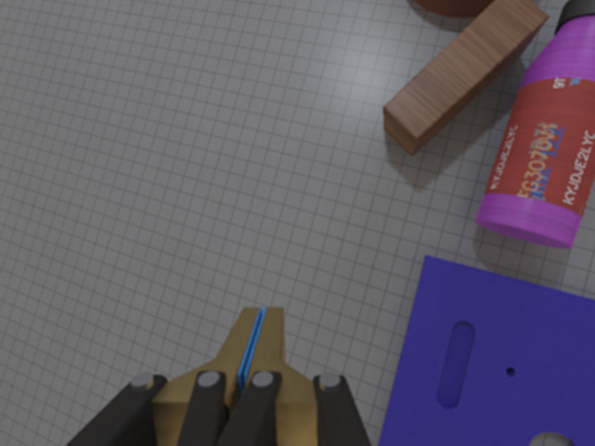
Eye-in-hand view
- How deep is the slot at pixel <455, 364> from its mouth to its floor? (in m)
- 0.005 m
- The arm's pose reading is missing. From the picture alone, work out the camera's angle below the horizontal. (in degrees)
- 74°
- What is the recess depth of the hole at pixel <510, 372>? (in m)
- 0.008 m
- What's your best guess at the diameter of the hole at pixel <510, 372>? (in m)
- 0.005 m
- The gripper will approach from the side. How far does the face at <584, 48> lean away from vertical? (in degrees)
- 66°
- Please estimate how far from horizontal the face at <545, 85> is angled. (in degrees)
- 45°
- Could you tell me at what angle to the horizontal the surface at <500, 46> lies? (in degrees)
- 0°
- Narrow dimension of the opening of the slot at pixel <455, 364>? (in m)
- 0.012 m
